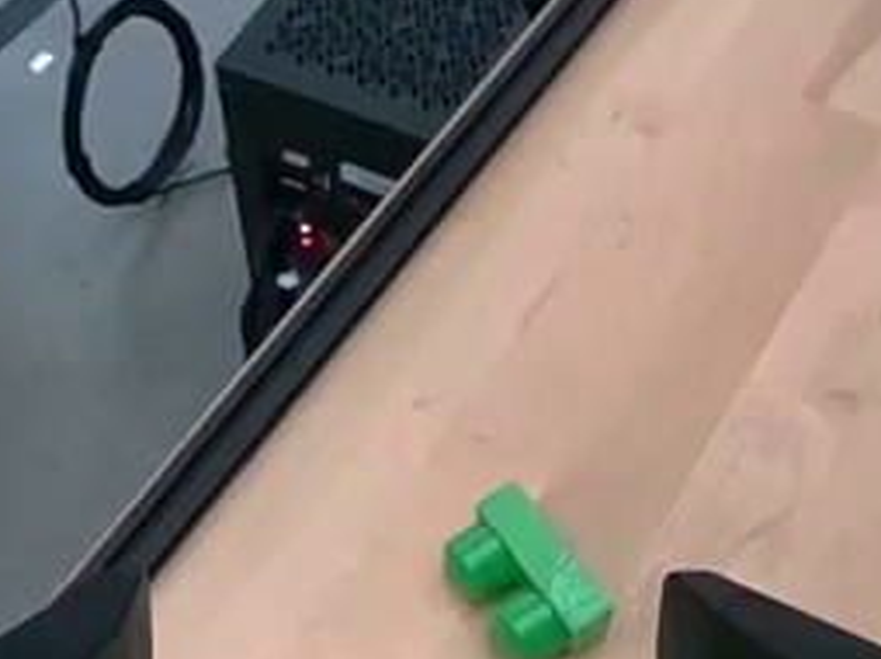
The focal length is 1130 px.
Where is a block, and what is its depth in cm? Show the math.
Location: (515, 567)
Edges: (475, 522), (576, 650)
Apparent size = √((576 − 475)² + (650 − 522)²) = 163 px
Physical size ≈ 6.1 cm
Depth = focal length × physical size / apparent size = 1130 × 6.1 / 163 = 42.3 cm
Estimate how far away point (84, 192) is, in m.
1.663
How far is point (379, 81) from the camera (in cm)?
96.5
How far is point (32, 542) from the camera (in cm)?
139.2
